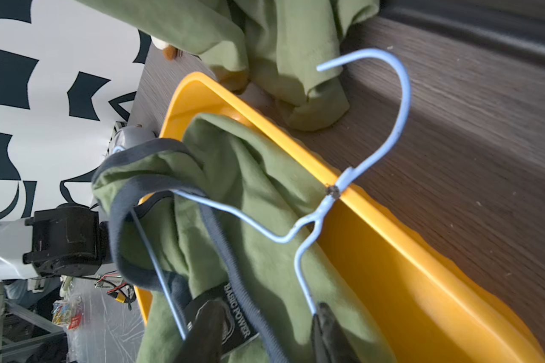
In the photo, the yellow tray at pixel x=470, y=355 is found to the right of the gripper.
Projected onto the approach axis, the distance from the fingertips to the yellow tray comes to three centimetres.
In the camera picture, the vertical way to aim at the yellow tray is down.
